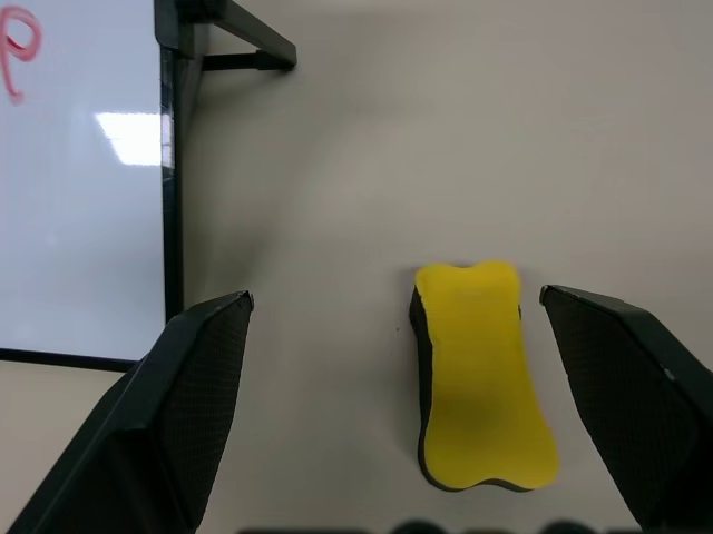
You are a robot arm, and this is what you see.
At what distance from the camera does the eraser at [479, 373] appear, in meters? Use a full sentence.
In this image, the depth of the eraser at [479, 373] is roughly 0.143 m.
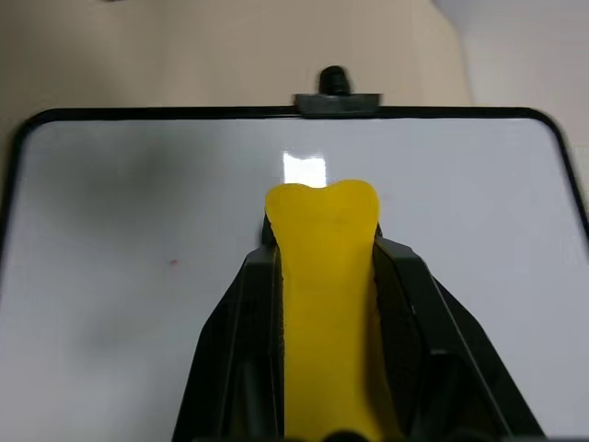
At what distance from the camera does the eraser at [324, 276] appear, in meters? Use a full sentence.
In this image, the depth of the eraser at [324, 276] is roughly 0.093 m.
